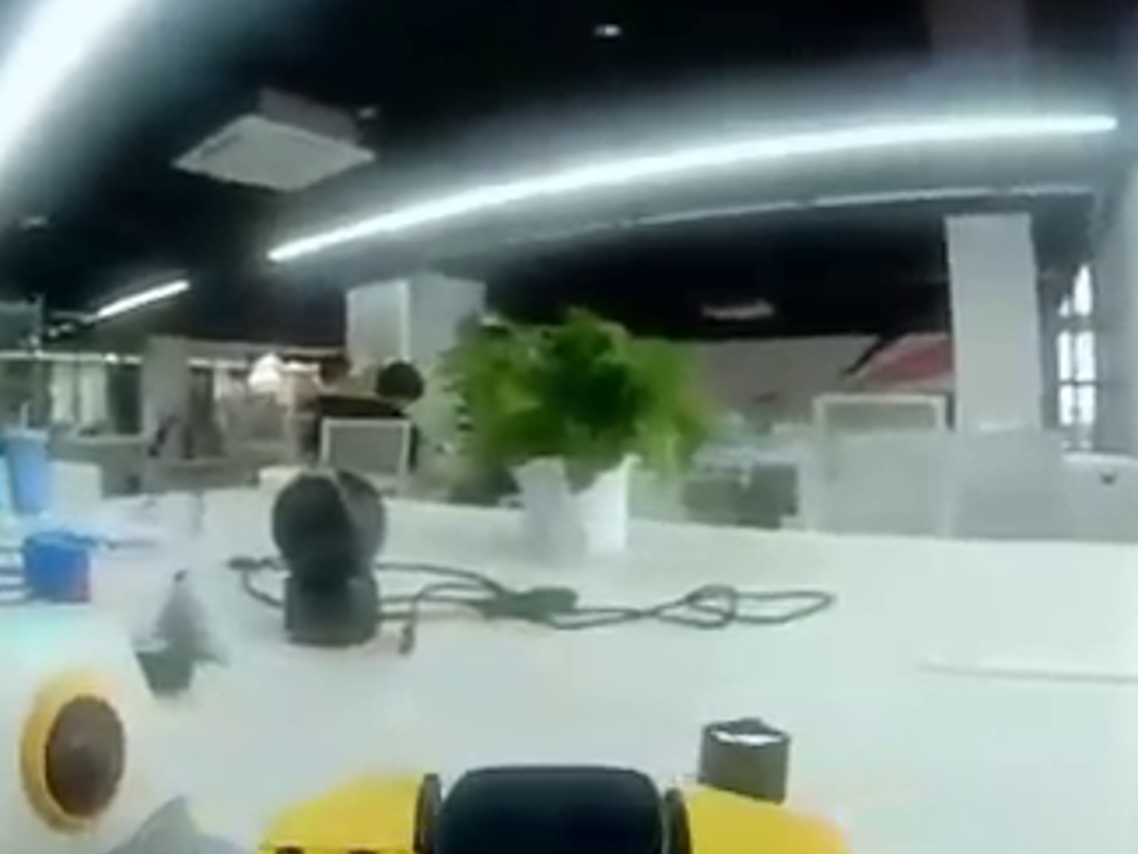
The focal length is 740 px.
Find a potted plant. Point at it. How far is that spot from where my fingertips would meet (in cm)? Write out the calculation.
Where the fingertips would meet: at (647, 734), depth ~ 12.8 cm
Potted plant: at (576, 400), depth ~ 85.5 cm
Forward = object depth - fingertip depth = 85.5 - 12.8 = 72.7 cm
Right of the fingertips ~ -2.3 cm
Down from the fingertips ~ -9.2 cm
Total distance = sqrt(forward**2 + right**2 + down**2) = sqrt(72.7**2 + (-2.3)**2 + (-9.2)**2) = 73.3 cm
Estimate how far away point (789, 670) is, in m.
0.499
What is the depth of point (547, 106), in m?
3.552
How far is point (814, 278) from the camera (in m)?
4.868
